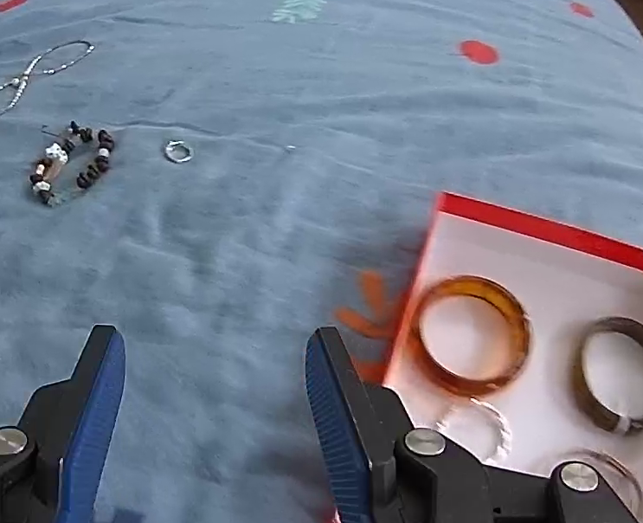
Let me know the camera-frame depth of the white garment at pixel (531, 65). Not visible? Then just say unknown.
unknown

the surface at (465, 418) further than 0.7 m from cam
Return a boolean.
False

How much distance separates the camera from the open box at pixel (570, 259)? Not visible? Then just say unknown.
0.319 m.

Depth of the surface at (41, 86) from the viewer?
0.404 m.

